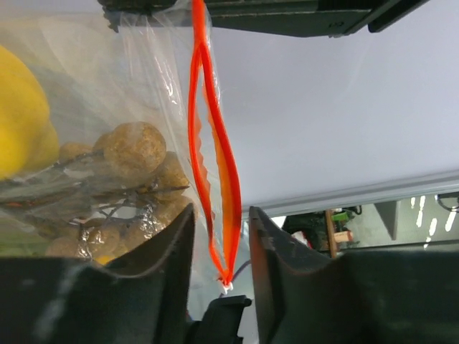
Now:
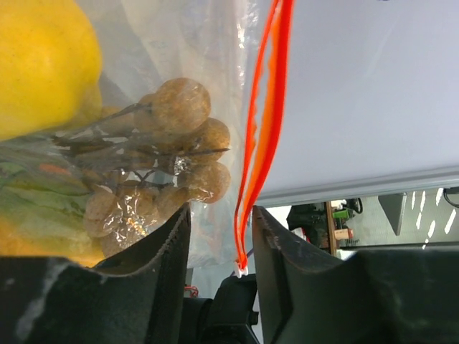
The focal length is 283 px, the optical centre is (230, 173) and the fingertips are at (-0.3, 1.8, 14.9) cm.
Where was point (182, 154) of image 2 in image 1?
[143, 193]
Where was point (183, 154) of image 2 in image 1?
[144, 193]
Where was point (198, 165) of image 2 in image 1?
[161, 202]
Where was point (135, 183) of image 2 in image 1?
[100, 221]
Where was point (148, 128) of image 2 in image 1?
[104, 172]
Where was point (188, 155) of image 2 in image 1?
[149, 193]
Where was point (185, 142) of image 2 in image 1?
[143, 184]
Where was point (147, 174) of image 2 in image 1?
[112, 211]
